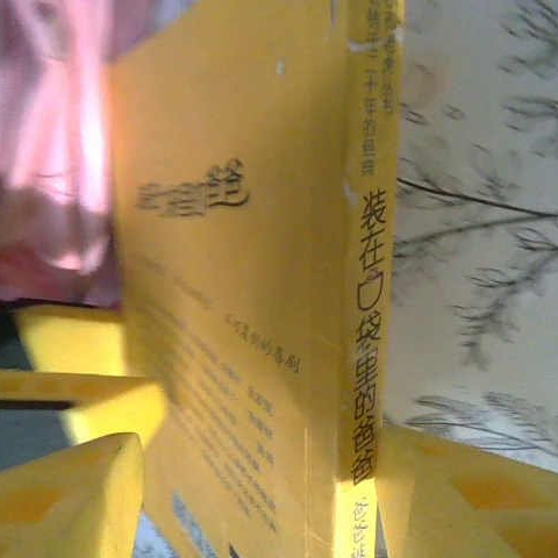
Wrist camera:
- TCP correction for the book at [254, 113] (cm): left 0.0, up 6.3
- the book at [254, 113] depth along approach from the gripper tips (cm): 3.3
